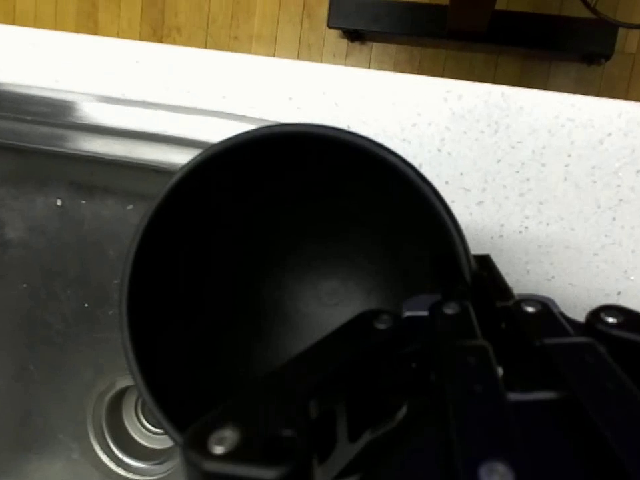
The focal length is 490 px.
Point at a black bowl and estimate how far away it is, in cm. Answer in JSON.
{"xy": [301, 232], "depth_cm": 19.8}
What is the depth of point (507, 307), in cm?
13.0
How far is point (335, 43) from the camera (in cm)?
119.7
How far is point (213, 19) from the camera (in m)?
1.234
